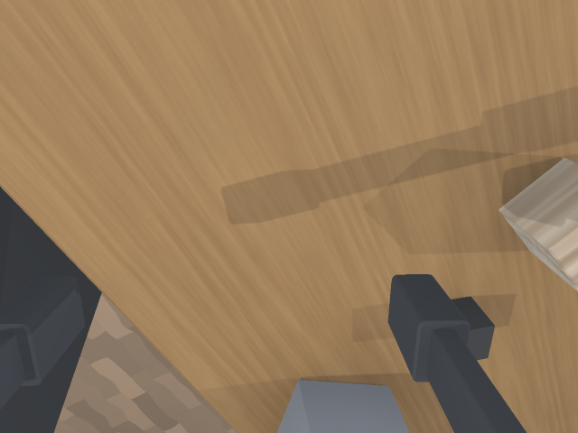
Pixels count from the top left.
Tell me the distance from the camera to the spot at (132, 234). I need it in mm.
142 millimetres
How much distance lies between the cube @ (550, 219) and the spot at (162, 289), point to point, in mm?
136 millimetres
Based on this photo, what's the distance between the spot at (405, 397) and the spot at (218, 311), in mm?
107 millimetres
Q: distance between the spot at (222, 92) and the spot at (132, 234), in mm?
56 millimetres
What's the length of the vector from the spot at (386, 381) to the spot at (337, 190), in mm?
104 millimetres
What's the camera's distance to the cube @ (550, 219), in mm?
143 millimetres
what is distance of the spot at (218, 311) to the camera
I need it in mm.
163 millimetres
